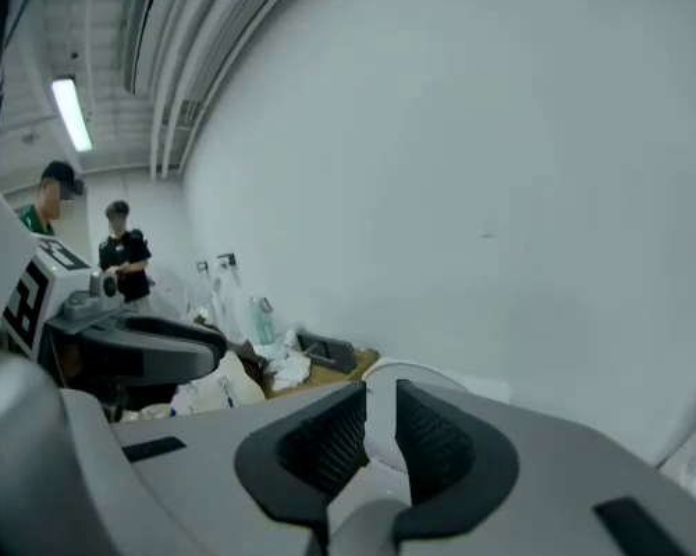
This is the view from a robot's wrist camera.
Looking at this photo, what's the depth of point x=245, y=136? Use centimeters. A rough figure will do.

roughly 116 centimeters

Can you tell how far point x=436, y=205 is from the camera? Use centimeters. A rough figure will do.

roughly 51 centimeters

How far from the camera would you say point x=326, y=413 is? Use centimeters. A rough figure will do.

roughly 8 centimeters

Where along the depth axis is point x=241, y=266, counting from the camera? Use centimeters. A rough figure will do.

roughly 155 centimeters

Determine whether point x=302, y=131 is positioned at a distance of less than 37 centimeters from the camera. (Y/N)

N

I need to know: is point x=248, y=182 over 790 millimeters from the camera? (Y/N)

Y

